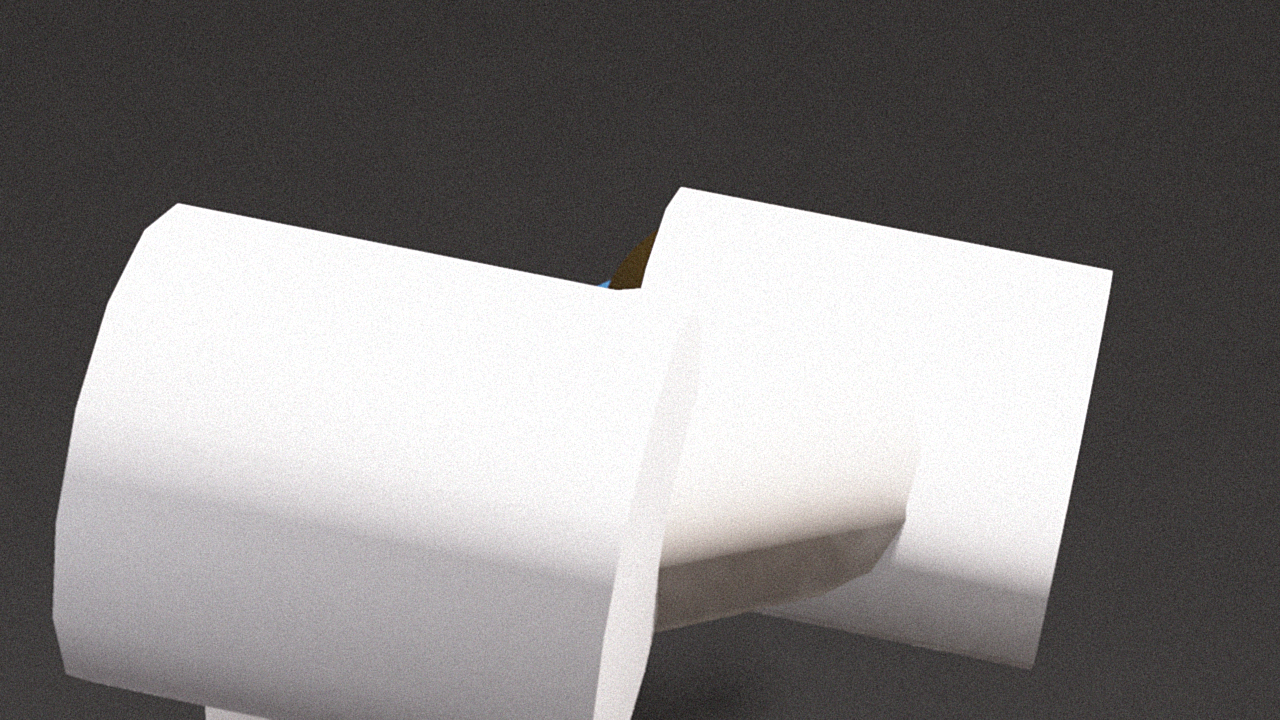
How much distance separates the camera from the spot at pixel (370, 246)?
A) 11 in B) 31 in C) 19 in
B
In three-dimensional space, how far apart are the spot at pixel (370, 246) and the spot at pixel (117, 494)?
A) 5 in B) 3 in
B
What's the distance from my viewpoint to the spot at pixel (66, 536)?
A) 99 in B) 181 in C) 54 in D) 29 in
D
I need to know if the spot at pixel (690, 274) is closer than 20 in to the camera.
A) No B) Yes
A
